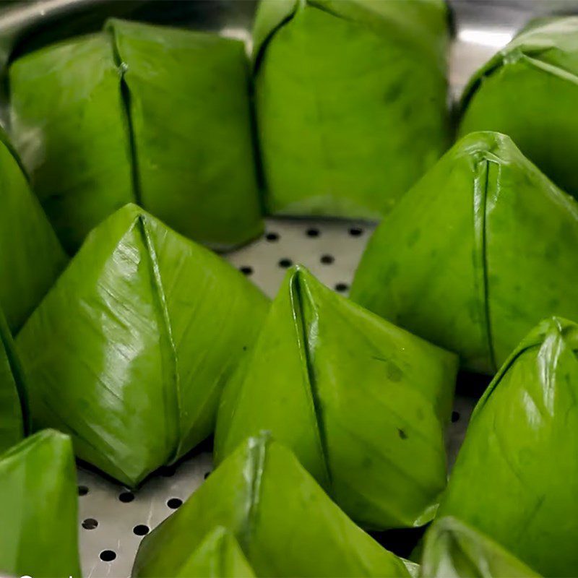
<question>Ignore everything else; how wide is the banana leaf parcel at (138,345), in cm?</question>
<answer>6.1 centimetres</answer>
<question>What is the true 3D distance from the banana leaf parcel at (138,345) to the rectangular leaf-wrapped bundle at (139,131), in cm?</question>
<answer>7.0 centimetres</answer>
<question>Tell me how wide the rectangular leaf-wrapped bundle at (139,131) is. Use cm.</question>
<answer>7.1 centimetres</answer>
